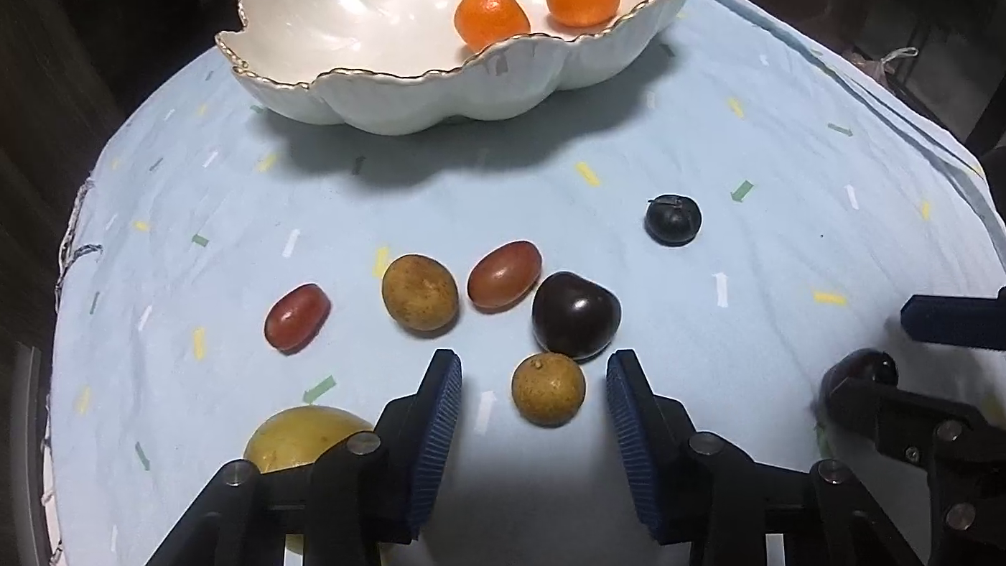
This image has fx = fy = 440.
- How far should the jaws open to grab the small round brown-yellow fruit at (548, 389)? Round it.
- 2 centimeters
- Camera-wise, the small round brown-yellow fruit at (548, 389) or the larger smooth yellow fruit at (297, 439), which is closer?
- The larger smooth yellow fruit
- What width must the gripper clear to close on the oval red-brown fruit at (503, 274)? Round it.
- 2 centimeters
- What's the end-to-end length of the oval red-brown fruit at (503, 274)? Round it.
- 3 centimeters
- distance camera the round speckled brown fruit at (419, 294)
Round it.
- 14 centimeters
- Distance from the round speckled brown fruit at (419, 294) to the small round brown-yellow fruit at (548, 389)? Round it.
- 5 centimeters
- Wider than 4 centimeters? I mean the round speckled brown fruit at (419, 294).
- Nope
